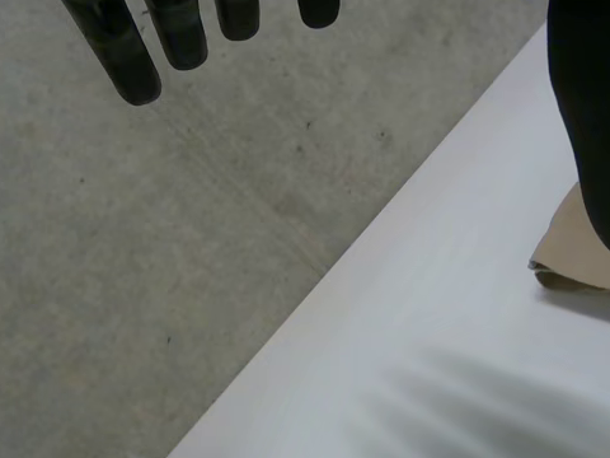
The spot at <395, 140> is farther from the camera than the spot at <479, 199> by 26.6cm.
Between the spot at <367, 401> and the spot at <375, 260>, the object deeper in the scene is the spot at <375, 260>.
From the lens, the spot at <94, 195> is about 63.8cm away.
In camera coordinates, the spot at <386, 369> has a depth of 39.1cm.
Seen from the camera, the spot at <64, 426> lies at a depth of 62.4cm.
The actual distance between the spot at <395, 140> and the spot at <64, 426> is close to 58.8cm.
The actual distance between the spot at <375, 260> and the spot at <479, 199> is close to 15.5cm.
